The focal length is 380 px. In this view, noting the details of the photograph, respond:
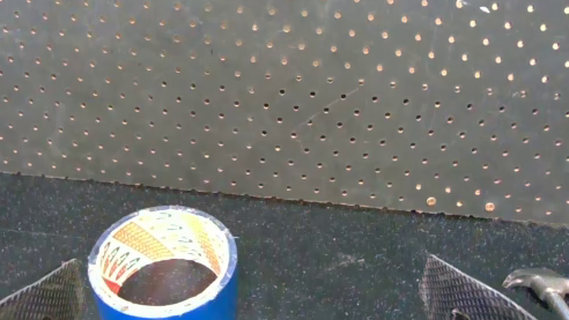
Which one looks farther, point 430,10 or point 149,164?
point 149,164

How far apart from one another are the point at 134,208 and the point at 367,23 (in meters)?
0.25

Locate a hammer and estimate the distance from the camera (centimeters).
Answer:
(549, 284), 28.2 centimeters

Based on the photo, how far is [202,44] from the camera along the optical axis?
0.30 metres

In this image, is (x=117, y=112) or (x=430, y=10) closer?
(x=430, y=10)

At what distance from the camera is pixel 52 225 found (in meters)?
0.31

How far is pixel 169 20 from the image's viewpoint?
0.30 metres

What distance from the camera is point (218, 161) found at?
13.63 inches

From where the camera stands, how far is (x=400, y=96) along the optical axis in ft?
1.03

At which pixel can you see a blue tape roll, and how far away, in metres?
(164,276), 0.276 metres

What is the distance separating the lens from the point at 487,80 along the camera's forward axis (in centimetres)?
30.5

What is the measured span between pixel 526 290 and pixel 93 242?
0.33 meters

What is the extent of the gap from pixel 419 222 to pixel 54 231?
315mm

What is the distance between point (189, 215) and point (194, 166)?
9.7 centimetres

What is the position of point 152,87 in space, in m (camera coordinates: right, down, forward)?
(-0.116, -0.064, 0.321)

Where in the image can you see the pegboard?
(266, 75)

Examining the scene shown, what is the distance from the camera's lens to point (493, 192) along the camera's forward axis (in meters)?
0.34

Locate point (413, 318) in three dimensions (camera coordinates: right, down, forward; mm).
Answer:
(86, 106, 265)

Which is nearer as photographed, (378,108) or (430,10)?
(430,10)

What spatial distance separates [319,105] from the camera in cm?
32.0
